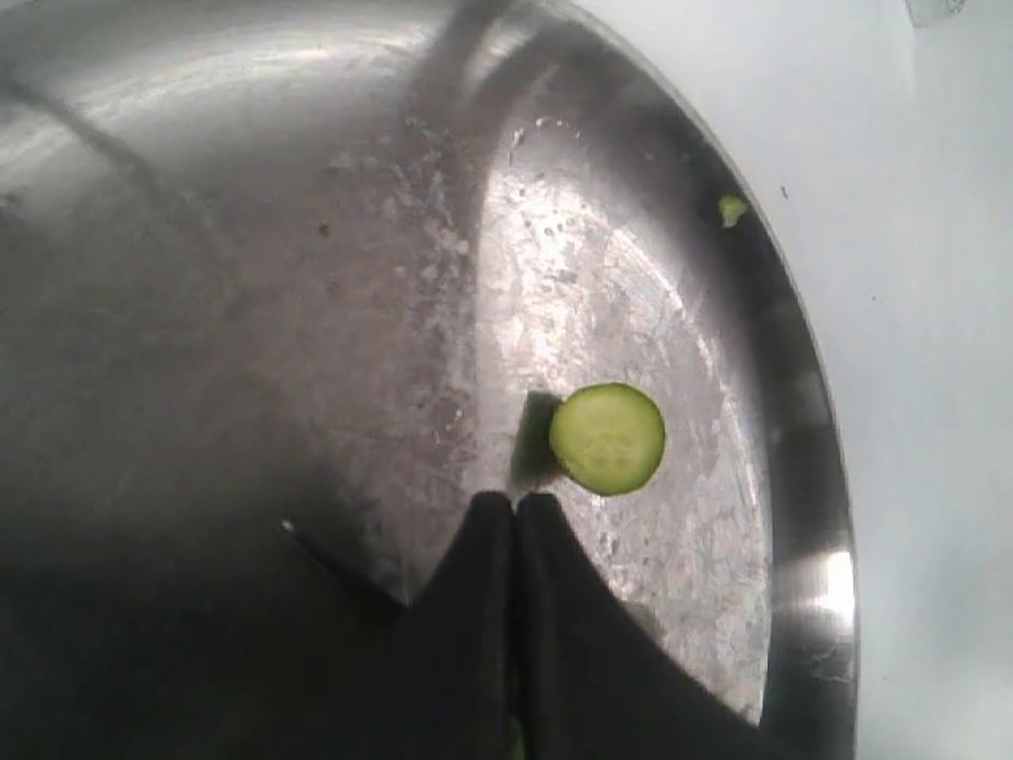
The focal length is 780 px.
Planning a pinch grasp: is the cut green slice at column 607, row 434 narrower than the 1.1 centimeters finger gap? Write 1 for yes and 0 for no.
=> 0
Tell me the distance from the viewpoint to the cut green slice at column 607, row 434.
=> About 15.5 centimeters.
